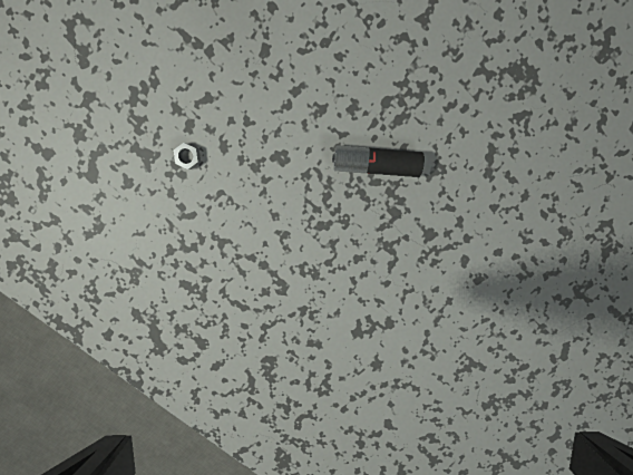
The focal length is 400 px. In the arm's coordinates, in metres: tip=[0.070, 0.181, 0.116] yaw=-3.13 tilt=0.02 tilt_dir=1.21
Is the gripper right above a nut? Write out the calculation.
Nut: pixel (179, 157)
Going straight down, the gripper lands at: (331, 278)
Error right in the picture ~ -0.088 m
Error up in the picture ~ 0.073 m
Picture right, in the arm's axes = (cos(yaw), sin(yaw)) = (cos(-3.13), sin(-3.13)) = (-1.000, -0.012)
Picture up, in the arm's axes = (-sin(yaw), cos(yaw)) = (0.012, -1.000)
Move = error right * picture right + error up * picture up = -0.088 * (-1.000, -0.012) + 0.073 * (0.012, -1.000) = (0.089, -0.072) m
Goal = tip + move = (0.070, 0.181) + (0.089, -0.072) = (0.159, 0.109) m
Length of the move = sqrt(0.089**2 + (-0.072)**2) = 0.114 m
Lined up (within 0.02 m)? 0.114 >= 0.02, so no
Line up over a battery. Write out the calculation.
Battery: pixel (378, 161)
Going straight down, the gripper lands at: (331, 278)
Error right in the picture ~ 0.025 m
Error up in the picture ~ 0.072 m
Picture right, in the arm's axes = (cos(yaw), sin(yaw)) = (cos(-3.13), sin(-3.13)) = (-1.000, -0.012)
Picture up, in the arm's axes = (-sin(yaw), cos(yaw)) = (0.012, -1.000)
Move = error right * picture right + error up * picture up = 0.025 * (-1.000, -0.012) + 0.072 * (0.012, -1.000) = (-0.024, -0.072) m
Goal = tip + move = (0.070, 0.181) + (-0.024, -0.072) = (0.046, 0.109) m
Length of the move = sqrt((-0.024)**2 + (-0.072)**2) = 0.076 m
Lined up before moving (within 0.02 m)? 0.076 >= 0.02, so no
